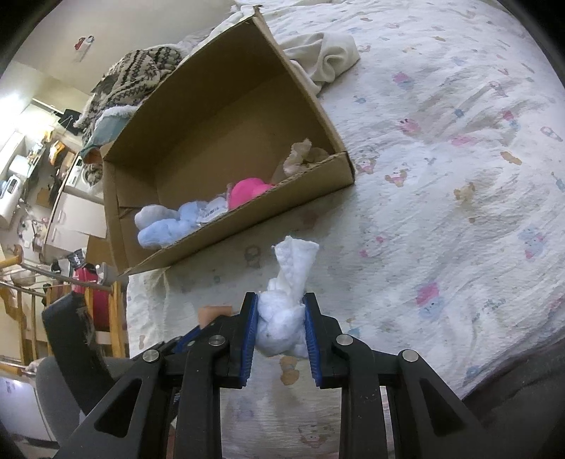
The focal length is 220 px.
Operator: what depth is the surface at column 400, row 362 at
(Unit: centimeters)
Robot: The depth is 6.2 centimeters.
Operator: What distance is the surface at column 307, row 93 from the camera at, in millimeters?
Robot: The surface at column 307, row 93 sits about 115 millimeters away.
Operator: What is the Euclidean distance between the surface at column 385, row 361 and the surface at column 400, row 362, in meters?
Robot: Estimated: 0.007 meters.
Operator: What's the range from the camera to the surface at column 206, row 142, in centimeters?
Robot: It's 26.6 centimeters away.
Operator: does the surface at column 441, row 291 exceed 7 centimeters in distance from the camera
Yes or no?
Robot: Yes
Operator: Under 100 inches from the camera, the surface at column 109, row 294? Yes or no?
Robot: Yes
